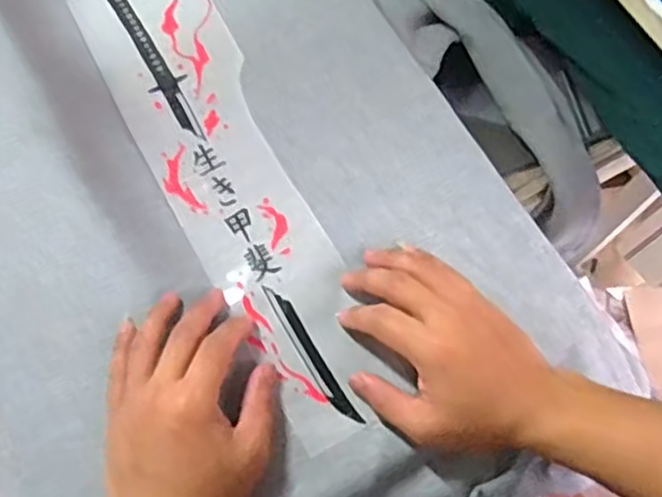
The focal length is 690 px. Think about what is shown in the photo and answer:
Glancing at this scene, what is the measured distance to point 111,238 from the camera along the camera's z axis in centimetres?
51.6

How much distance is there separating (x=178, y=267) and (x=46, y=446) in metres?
0.143

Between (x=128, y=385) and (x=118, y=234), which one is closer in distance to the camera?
(x=128, y=385)

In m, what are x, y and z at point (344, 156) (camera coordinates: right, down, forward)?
(0.011, -0.072, 0.541)

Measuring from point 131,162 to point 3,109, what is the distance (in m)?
0.116

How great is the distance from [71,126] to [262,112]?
0.150 meters

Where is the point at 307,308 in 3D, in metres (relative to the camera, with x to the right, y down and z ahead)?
(-0.017, 0.042, 0.494)

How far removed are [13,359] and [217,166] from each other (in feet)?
0.643

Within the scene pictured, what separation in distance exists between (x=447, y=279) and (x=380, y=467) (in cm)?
13.0

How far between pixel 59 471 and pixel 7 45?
13.43 inches

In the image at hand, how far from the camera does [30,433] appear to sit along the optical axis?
0.461m

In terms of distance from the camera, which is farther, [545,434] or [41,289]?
[41,289]

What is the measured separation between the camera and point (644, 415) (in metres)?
0.403

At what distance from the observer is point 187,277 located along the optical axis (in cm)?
50.2

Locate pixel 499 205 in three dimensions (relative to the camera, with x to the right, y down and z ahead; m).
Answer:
(0.128, -0.033, 0.524)

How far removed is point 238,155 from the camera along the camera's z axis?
1.760 ft

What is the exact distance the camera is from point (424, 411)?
17.20 inches

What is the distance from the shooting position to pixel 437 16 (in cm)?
62.8

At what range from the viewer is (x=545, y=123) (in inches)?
24.29

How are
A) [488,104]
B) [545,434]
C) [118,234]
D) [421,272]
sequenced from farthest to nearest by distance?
[488,104]
[118,234]
[421,272]
[545,434]

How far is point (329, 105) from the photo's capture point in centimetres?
56.0

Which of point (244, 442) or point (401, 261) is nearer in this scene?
point (244, 442)

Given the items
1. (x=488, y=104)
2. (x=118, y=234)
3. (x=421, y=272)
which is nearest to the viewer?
(x=421, y=272)
